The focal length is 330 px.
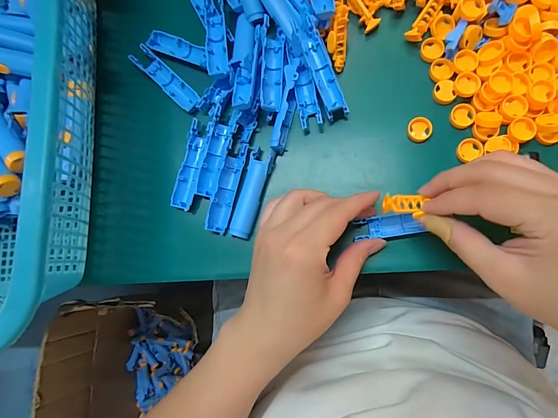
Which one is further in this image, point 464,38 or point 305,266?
point 464,38

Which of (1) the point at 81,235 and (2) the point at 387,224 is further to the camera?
(1) the point at 81,235

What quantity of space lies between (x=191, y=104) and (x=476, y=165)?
0.236 metres

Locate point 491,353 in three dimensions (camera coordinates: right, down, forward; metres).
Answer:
(0.208, 0.141, 0.299)

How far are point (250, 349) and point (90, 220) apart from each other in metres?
0.184

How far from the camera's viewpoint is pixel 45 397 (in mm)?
680

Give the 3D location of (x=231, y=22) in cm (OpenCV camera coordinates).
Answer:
(-4.2, -17.2, 30.6)

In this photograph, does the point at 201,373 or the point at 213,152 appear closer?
the point at 201,373

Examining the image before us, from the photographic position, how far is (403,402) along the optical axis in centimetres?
24.8

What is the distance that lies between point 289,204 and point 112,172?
0.562ft

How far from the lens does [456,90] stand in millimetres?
259

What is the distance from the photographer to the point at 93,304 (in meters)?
0.669

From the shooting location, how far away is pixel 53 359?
0.700m

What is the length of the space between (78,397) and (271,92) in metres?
0.819

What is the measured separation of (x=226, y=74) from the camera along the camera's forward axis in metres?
0.281

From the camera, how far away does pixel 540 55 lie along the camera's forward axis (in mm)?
244

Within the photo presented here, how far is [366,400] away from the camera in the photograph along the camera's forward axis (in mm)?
256

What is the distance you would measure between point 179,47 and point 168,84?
38 mm

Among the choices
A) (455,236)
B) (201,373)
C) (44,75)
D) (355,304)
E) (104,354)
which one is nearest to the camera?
(455,236)

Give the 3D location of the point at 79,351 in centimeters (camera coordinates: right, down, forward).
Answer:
(-43.1, 31.2, 76.3)

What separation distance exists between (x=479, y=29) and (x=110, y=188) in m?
0.344

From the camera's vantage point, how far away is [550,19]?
0.239 meters

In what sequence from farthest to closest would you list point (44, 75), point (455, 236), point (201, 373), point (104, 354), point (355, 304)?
point (104, 354) → point (355, 304) → point (201, 373) → point (44, 75) → point (455, 236)
